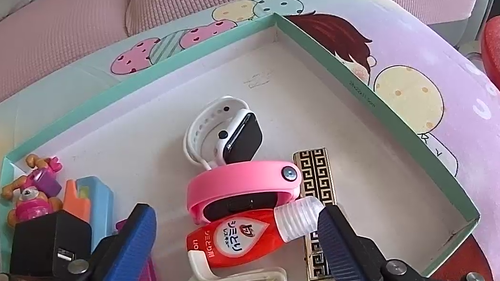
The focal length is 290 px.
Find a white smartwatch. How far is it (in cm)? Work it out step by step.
Pixel: (238, 141)
Edges: (183, 140), (257, 123)
Size in pixels = sqrt((257 - 183)^2 + (140 - 123)^2) = 76 px
Real size ≈ 5.0 cm
Distance = focal length * real size / size in pixels = 290 * 5.0 / 76 = 19.1 cm
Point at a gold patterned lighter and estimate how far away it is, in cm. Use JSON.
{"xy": [312, 163], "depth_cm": 17.0}
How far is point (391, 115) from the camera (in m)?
0.168
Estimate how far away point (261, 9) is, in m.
0.311
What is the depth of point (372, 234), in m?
0.152
